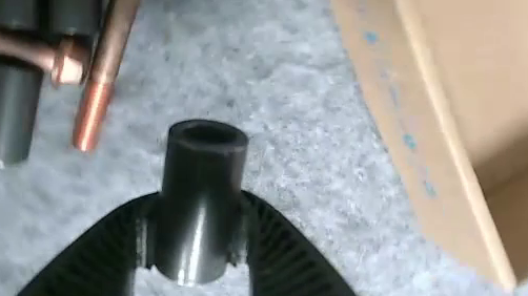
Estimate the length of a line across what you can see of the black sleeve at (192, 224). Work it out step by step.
Actual size: about 3.9 cm
Opposite edges: (190, 286), (197, 119)
Size in the image = sqrt((197 - 190)^2 + (286 - 119)^2) = 167 px
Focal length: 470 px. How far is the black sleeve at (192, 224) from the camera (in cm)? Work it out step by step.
Distance from the camera = focal length * actual size / size in the image = 470 * 3.9 / 167 = 11.0 cm
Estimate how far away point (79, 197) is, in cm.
18.3
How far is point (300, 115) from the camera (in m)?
0.196
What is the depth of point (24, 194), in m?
0.179
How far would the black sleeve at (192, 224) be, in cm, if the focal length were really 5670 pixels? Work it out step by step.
Distance from the camera = focal length * actual size / size in the image = 5670 * 3.9 / 167 = 132.4 cm
